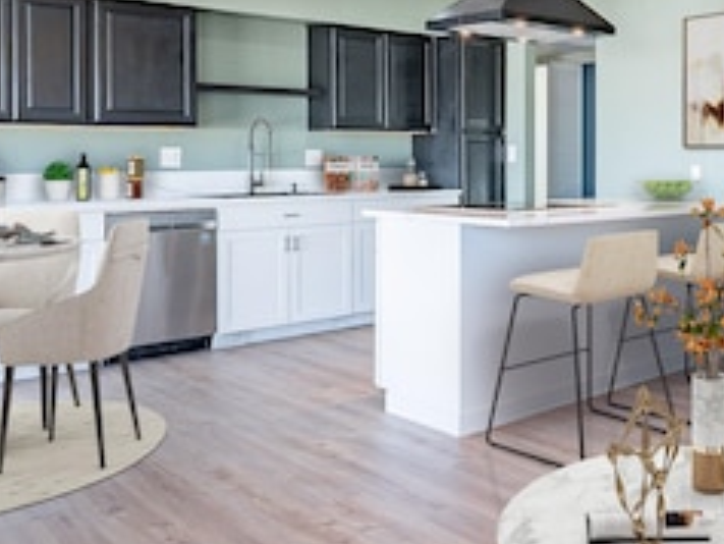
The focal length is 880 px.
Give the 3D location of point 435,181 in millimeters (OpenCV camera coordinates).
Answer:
(620, -746, 7364)

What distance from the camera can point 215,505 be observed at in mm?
3483

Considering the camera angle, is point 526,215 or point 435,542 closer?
point 435,542

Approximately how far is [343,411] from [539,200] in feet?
5.03

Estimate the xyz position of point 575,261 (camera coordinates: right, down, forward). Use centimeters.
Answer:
(106, -5, 432)

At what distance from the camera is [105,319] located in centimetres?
400

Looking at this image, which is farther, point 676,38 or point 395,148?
point 395,148

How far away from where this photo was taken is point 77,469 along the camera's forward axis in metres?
3.98

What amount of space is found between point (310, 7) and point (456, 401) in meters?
3.76

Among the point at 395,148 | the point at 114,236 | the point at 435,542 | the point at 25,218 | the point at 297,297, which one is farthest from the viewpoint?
the point at 395,148

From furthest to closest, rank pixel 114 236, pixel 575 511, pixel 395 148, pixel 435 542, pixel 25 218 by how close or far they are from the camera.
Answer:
pixel 395 148 → pixel 25 218 → pixel 114 236 → pixel 435 542 → pixel 575 511

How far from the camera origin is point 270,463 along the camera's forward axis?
3888mm

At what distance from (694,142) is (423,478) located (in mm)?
3150

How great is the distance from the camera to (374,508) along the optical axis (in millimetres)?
3299

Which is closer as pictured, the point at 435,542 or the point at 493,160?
the point at 435,542

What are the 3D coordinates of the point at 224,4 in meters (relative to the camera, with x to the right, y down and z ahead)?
(-0.90, -1.86, 6.37)

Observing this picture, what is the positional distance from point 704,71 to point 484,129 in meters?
2.11

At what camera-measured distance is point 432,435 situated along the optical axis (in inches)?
159

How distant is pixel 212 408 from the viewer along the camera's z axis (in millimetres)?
4761

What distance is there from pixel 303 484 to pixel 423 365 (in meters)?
0.84

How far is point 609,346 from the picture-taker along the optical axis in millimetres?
4506

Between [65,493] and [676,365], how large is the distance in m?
2.95

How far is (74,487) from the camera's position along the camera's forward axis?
3780mm
